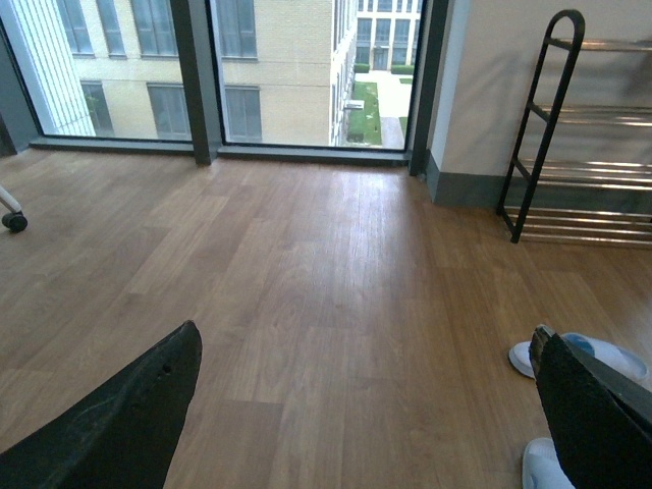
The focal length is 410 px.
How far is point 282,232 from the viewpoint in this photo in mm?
1130

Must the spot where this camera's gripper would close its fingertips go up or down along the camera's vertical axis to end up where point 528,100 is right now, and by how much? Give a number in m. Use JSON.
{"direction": "up", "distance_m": 0.416}

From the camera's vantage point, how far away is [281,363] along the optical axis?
29.05 inches

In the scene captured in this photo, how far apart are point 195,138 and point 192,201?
38.9cm

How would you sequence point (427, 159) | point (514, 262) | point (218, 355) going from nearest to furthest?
point (218, 355) → point (514, 262) → point (427, 159)

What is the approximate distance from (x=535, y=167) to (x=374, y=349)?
2.134 feet

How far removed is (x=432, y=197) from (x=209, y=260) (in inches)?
29.13

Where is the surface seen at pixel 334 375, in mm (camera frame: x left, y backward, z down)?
(-16, -715, 220)

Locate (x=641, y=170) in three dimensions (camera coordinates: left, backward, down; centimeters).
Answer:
(-86.0, -109.7, -21.7)

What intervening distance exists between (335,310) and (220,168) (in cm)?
91.1

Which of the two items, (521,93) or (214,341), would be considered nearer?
(214,341)

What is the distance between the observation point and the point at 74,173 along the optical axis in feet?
4.879

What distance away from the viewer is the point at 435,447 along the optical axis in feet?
1.987

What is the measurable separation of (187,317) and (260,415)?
287 millimetres

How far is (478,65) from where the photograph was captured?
1.055 metres

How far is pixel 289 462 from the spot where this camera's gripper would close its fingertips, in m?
0.563

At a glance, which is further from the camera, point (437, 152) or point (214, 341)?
point (437, 152)

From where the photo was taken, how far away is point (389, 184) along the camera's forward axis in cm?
141.9

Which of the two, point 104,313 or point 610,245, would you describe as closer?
point 104,313

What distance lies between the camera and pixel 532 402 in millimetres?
671

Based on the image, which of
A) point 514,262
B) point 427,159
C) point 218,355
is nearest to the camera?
point 218,355

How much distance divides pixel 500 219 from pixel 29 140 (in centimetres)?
188.5

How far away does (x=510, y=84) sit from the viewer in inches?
41.45

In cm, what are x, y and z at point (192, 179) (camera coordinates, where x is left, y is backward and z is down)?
(47.7, -145.1, -25.2)

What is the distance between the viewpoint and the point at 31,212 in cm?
122.6

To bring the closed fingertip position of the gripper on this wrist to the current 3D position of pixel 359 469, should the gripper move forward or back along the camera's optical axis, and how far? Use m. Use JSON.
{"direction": "forward", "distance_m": 0.475}

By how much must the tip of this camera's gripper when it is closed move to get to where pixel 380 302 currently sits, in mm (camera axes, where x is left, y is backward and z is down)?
(-110, -782, 91)
